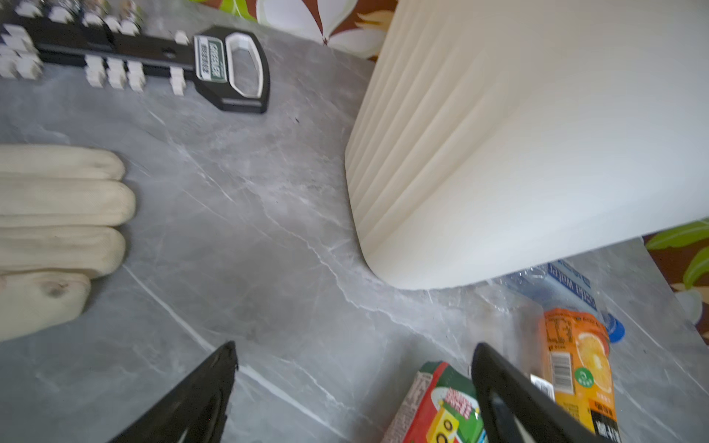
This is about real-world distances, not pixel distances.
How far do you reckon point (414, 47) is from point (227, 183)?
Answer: about 0.203 meters
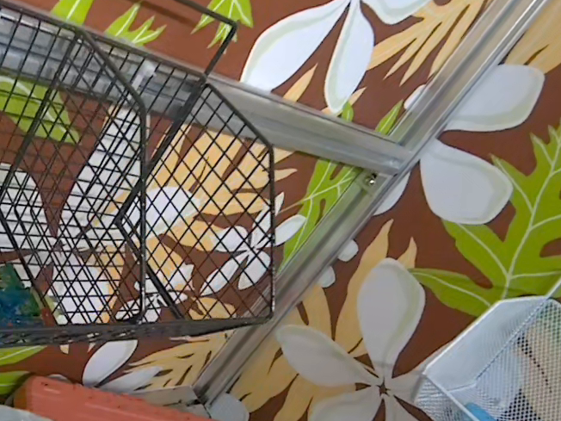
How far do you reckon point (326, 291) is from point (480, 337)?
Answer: about 0.226 meters
